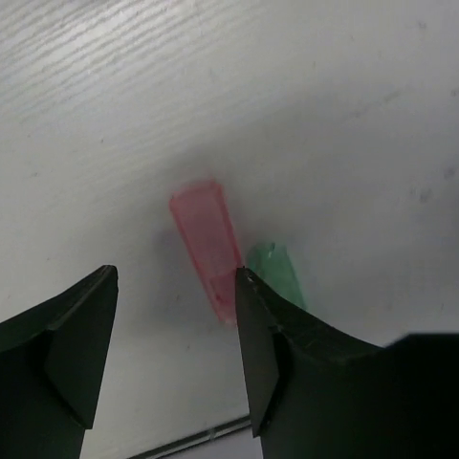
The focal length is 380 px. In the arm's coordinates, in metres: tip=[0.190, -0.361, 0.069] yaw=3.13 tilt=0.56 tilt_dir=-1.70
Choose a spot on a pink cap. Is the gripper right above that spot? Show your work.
Pink cap: pixel (198, 207)
Where the gripper would land: (171, 230)
Error right in the picture ≈ 0.015 m
Error up in the picture ≈ 0.013 m
Picture right, in the arm's axes = (cos(yaw), sin(yaw)) = (cos(3.13), sin(3.13)) = (-1.000, 0.012)
Picture up, in the arm's axes = (-sin(yaw), cos(yaw)) = (-0.012, -1.000)
Move = error right · picture right + error up · picture up = 0.015 · (-1.000, 0.012) + 0.013 · (-0.012, -1.000) = (-0.015, -0.013) m
Target = tip + move = (0.190, -0.361) + (-0.015, -0.013) = (0.175, -0.374) m
Length of the move = √((-0.015)² + (-0.013)²) = 0.01985 m
Lined up (within 0.02 m)? 0.01985 < 0.02, so yes
